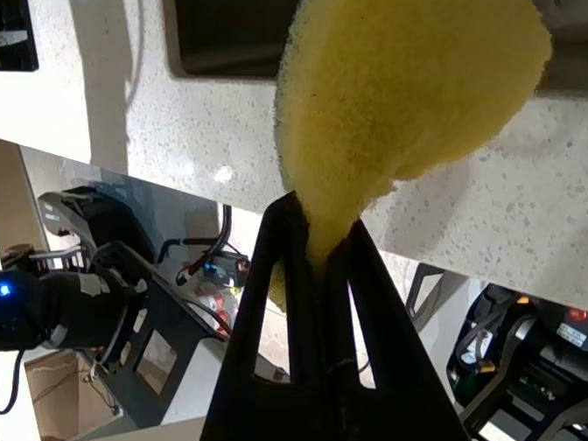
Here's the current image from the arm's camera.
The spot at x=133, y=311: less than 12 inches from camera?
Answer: Nope.
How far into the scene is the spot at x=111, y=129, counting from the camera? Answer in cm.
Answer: 58.6
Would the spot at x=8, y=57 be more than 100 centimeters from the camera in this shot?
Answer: Nope.
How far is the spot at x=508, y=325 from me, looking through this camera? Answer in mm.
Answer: 1030
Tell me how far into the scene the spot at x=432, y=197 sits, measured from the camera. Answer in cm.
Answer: 31.3
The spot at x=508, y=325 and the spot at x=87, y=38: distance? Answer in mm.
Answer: 841
